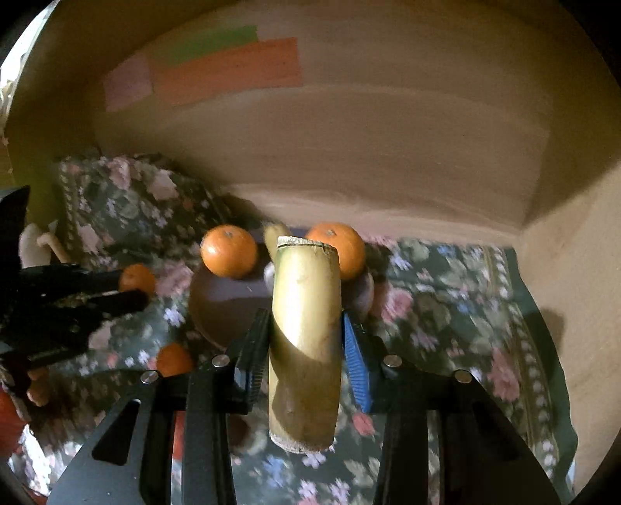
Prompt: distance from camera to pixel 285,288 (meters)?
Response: 0.110 metres

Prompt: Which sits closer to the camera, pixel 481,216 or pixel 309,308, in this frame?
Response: pixel 309,308

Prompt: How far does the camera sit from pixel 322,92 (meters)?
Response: 0.220 metres

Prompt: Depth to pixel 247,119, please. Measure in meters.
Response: 0.264 metres

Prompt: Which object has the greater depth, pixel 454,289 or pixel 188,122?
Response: pixel 188,122

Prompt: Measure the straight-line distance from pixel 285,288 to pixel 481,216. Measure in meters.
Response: 0.292 metres

